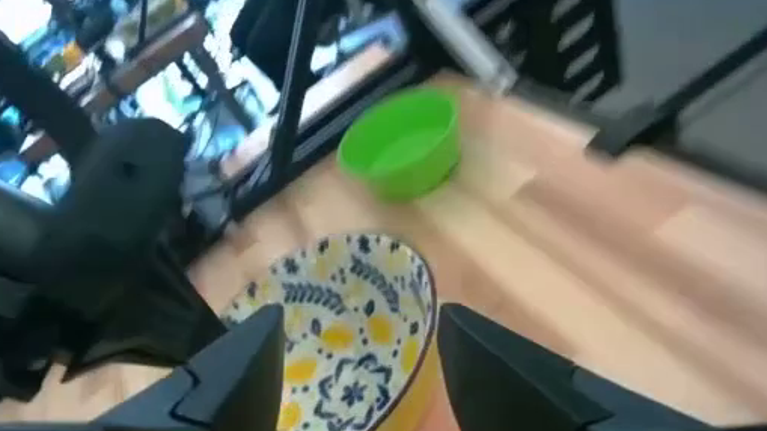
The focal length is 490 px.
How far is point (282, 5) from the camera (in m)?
2.089
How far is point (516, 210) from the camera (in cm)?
37.9
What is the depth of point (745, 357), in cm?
24.1
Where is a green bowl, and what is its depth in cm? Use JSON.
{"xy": [412, 166], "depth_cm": 41.7}
